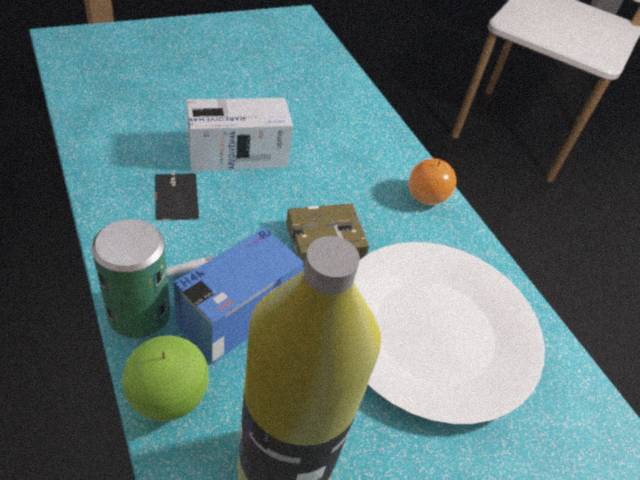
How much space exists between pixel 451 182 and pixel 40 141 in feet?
5.266

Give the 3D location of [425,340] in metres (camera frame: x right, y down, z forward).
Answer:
(0.120, 0.114, 0.675)

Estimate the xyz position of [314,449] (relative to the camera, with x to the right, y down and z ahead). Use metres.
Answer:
(-0.004, 0.151, 0.428)

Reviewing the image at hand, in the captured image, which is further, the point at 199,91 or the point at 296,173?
the point at 199,91

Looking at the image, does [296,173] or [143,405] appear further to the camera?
[296,173]

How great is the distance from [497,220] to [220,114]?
1.408m

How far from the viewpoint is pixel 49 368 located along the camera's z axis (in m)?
1.431

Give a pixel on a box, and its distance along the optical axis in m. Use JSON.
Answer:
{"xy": [231, 292], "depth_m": 0.592}

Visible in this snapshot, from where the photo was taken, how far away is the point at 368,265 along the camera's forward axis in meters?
0.721

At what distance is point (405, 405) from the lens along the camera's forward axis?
60.2 centimetres

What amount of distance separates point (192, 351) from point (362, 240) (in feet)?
0.870

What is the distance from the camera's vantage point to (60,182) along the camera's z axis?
1839mm

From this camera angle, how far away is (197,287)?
0.591 metres

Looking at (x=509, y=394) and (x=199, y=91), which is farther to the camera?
(x=199, y=91)

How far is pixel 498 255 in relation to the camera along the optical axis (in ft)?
2.576

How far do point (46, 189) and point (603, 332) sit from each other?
1.713 metres

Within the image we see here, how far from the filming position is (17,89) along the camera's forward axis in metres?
2.108

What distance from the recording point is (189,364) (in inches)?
21.49
